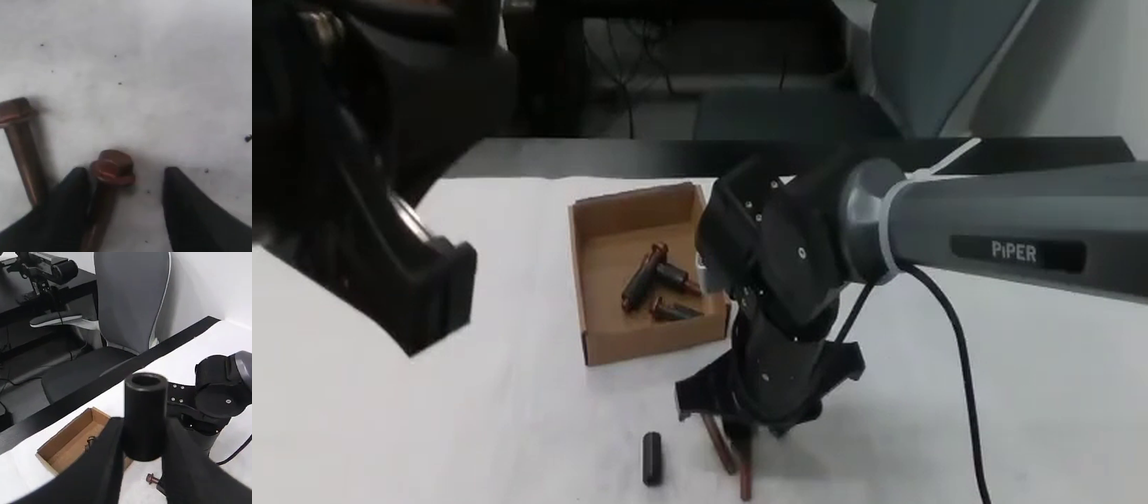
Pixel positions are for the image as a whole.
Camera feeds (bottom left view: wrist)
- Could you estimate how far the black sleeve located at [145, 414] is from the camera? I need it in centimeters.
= 10.0
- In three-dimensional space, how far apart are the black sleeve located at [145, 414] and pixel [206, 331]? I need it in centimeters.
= 83.3
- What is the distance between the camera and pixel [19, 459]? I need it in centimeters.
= 57.8
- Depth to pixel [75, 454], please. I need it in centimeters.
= 56.6
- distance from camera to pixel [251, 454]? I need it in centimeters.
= 50.6
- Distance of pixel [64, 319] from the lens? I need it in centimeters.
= 130.5
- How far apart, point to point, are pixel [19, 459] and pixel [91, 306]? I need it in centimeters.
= 110.2
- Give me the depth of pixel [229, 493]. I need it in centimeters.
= 6.4
